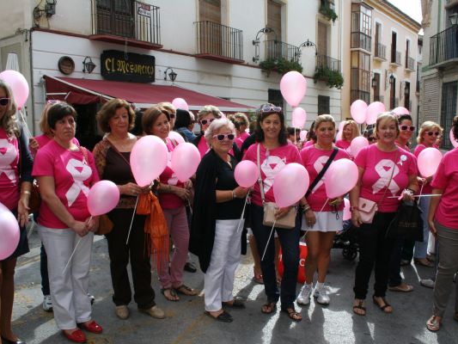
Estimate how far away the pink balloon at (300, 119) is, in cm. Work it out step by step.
Endpoints: (299, 106), (299, 128)
True span ≈ 28.0 cm
Span in pixels = 128 − 106 = 22 px
Focal length ≈ 430 px
Depth = focal length × true span ÷ span in pixels = 430 × 28.0 ÷ 22 = 547.3 cm
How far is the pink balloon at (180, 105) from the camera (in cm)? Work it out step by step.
Endpoints: (171, 102), (188, 105)
True span ≈ 28.1 cm
Span in pixels = √((188 − 171)² + (105 − 102)²) = 17 px
Depth = focal length × true span ÷ span in pixels = 430 × 28.1 ÷ 17 = 710.8 cm
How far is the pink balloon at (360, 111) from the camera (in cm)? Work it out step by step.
Endpoints: (359, 99), (359, 123)
True span ≈ 35.2 cm
Span in pixels = 123 − 99 = 24 px
Depth = focal length × true span ÷ span in pixels = 430 × 35.2 ÷ 24 = 630.7 cm
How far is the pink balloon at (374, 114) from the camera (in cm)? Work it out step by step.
Endpoints: (383, 103), (366, 122)
True span ≈ 37.6 cm
Span in pixels = √((383 − 366)² + (122 − 103)²) = 25 px
Depth = focal length × true span ÷ span in pixels = 430 × 37.6 ÷ 25 = 646.7 cm
